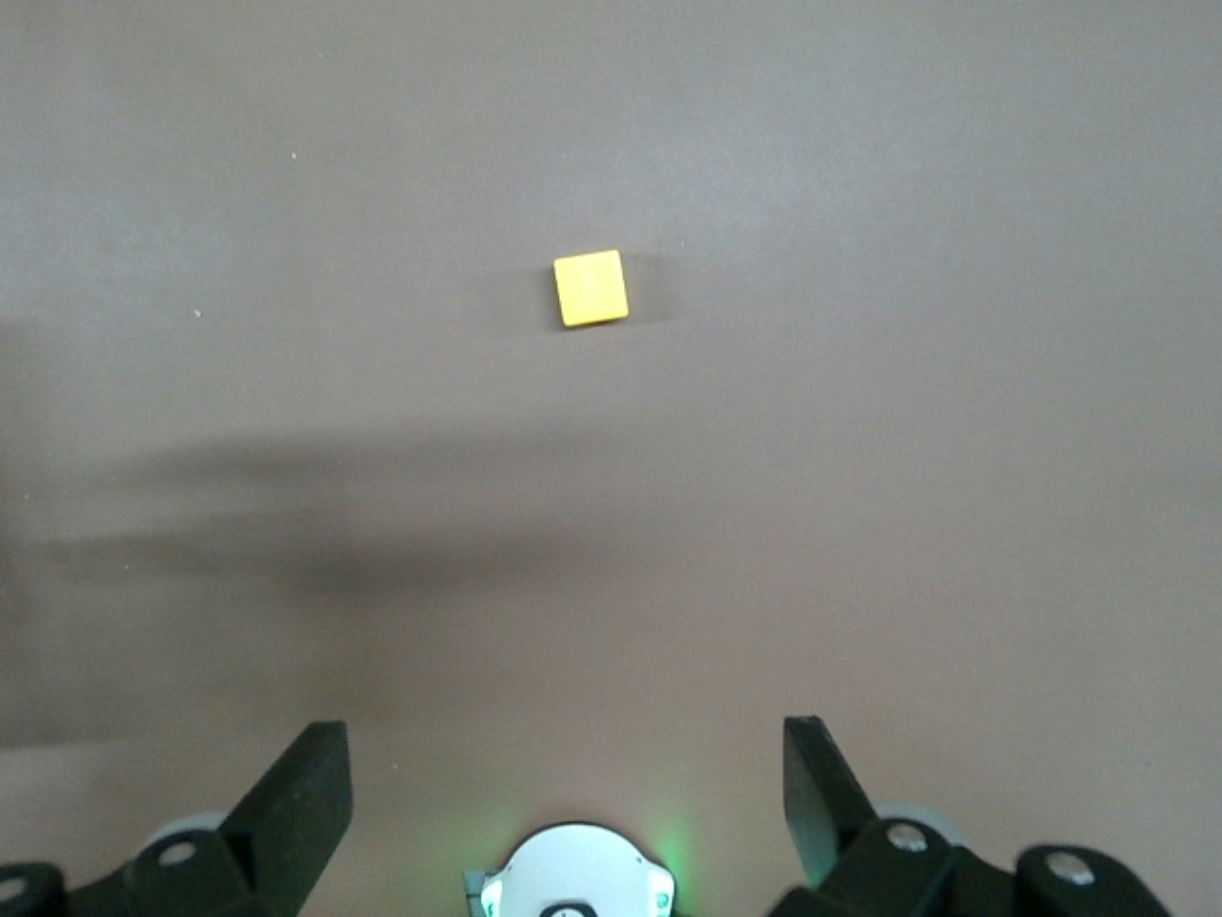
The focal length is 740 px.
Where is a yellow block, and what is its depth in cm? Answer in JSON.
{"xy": [592, 291], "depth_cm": 55.4}
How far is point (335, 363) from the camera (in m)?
0.611
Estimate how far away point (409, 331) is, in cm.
60.5
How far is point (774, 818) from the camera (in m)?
0.706
